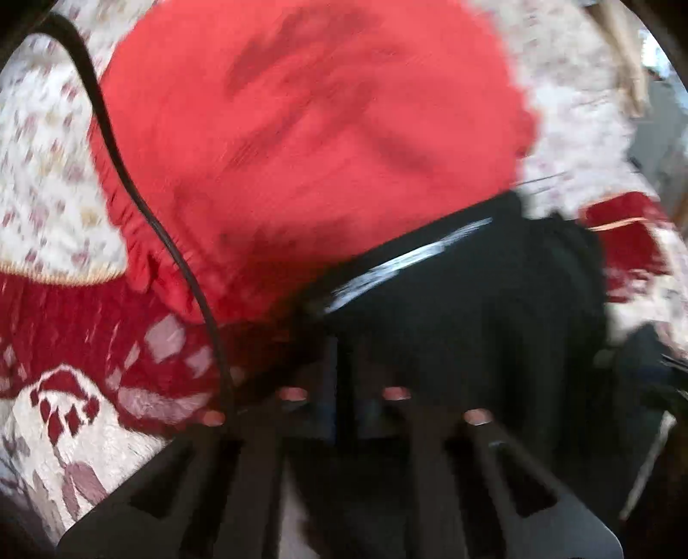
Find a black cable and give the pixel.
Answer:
[142, 202]

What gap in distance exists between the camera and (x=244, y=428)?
0.219 ft

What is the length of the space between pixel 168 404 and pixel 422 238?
18.0 cm

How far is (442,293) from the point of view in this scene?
15.7cm

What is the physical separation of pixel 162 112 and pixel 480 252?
21.3 cm

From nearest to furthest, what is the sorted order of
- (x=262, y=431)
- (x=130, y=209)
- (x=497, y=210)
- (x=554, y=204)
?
1. (x=262, y=431)
2. (x=130, y=209)
3. (x=497, y=210)
4. (x=554, y=204)

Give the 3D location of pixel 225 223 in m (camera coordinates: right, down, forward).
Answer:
(-0.056, -0.029, 0.119)

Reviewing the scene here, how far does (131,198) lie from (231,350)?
109mm

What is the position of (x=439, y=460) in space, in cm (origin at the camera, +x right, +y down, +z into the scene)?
(2.6, 4.6, 5.4)

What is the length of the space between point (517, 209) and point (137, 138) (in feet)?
0.899

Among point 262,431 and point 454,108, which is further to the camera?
point 454,108

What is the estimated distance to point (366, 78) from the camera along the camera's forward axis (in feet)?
0.348

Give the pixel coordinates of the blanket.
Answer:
(65,430)

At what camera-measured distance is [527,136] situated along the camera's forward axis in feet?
0.539

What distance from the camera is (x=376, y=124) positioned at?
0.381ft

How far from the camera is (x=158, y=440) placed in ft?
0.331

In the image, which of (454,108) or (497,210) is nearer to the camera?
(454,108)

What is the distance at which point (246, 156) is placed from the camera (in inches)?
4.23

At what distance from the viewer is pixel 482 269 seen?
16.5 cm
